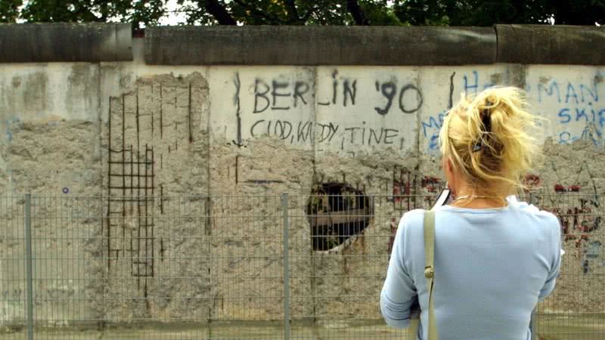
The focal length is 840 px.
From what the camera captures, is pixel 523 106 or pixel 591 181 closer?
pixel 523 106

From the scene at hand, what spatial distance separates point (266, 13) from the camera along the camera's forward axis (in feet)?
58.9

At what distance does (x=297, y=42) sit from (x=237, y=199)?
1.58 metres

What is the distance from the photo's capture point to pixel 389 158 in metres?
8.09

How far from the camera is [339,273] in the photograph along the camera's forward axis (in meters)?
7.84

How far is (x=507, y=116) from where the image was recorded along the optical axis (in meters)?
2.31

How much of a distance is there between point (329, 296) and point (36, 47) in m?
3.55

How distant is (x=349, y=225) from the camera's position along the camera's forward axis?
25.2 ft

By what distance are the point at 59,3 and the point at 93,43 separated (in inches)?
379

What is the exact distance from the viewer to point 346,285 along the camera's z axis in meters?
7.57

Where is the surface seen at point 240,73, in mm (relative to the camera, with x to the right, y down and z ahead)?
(-583, -913, 7969)

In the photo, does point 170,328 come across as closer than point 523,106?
No

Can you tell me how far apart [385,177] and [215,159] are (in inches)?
64.3

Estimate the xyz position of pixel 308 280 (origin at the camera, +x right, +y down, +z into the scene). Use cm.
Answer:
(5, 102, 778)

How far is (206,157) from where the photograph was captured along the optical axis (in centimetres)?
793

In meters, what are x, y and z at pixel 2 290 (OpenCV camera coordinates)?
(-2.69, 1.08, 7.54)

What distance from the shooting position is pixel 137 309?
7609 mm

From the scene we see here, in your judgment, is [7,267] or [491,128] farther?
[7,267]

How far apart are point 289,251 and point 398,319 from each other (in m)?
5.42

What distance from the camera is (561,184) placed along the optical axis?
27.0 feet

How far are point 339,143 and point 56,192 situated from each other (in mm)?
2708
